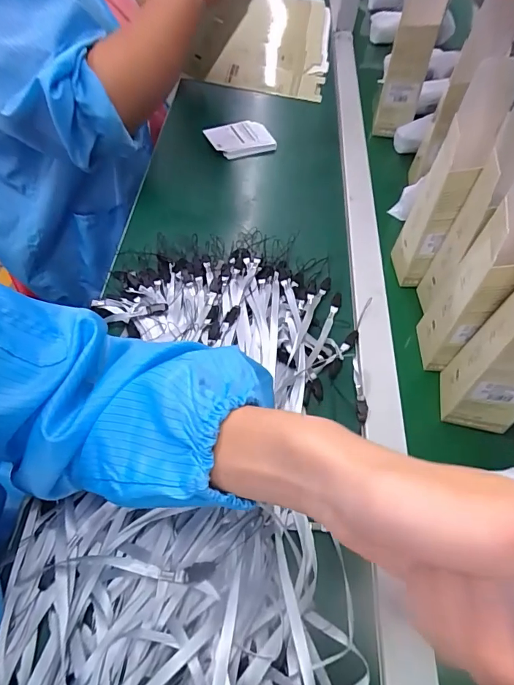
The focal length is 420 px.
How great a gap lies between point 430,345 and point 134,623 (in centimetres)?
36.6

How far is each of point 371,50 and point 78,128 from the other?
91.2 centimetres

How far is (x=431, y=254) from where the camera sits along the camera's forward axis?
0.498 m

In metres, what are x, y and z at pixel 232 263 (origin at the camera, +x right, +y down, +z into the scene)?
(-0.030, -0.098, 0.518)

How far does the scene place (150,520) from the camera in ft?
1.098

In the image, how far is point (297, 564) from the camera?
327 mm

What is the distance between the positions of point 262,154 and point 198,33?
0.767 feet

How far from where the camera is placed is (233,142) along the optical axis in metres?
0.690

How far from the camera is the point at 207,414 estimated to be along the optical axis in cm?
24.4

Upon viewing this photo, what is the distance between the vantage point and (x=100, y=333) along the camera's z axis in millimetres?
398

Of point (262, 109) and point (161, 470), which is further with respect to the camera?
point (262, 109)

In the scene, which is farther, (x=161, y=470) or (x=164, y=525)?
(x=164, y=525)

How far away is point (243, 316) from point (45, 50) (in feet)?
1.237

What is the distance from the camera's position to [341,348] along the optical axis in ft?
1.545

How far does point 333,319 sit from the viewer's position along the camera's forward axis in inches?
19.50

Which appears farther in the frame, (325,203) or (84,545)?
(325,203)

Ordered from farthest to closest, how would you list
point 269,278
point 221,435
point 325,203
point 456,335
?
point 325,203 → point 269,278 → point 456,335 → point 221,435

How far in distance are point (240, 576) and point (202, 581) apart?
2.9 centimetres

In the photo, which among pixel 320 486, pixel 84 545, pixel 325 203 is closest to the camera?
pixel 320 486

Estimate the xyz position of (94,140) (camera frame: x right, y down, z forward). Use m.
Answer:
(-0.209, -0.260, 0.538)

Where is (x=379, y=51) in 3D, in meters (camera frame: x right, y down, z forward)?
(0.314, -0.747, 1.071)

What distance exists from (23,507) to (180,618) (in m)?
0.170

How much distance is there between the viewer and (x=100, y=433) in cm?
27.8
